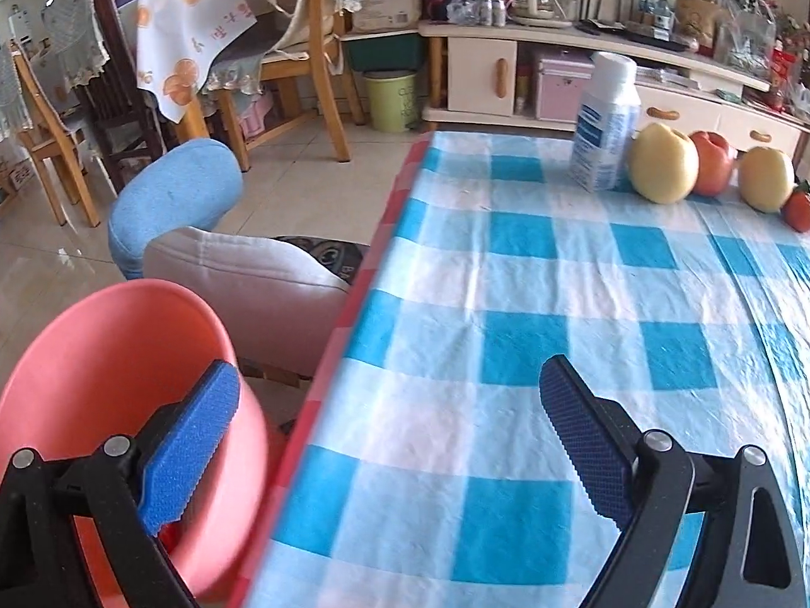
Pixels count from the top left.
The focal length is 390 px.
### please estimate depth for the green bin near <391, 99>
(in cm) Reply in plain English.
Along the camera's viewing axis, the green bin near <391, 99> is 142.0 cm out.

### Which sits closer to the camera, the pink bin near <93, 374> or the white plastic bottle, in this frame? Reply in plain English.
Out of the pink bin near <93, 374> and the white plastic bottle, closest to the camera is the pink bin.

### What's the minimum gripper opening that fits around the green bin near <391, 99> (cm)? Reply in plain English.
To fit around the green bin near <391, 99>, the fingers should spread 18.9 cm.

### Estimate the camera's range to the blue-and-white checked table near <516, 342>. (in cm) Reply in plain English.
The estimated depth of the blue-and-white checked table from the camera is 22.7 cm.

